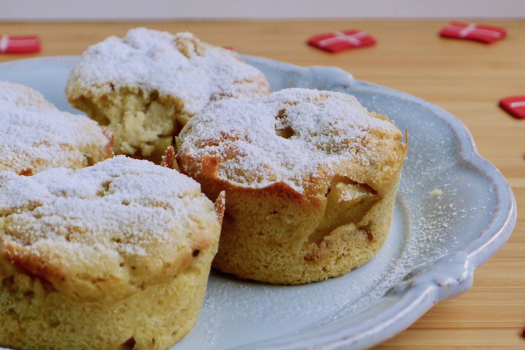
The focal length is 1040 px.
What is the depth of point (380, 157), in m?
0.303
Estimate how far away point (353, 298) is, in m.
0.303
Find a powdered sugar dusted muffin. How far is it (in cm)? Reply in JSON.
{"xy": [295, 181], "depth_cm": 29.4}
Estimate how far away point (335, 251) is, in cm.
30.7
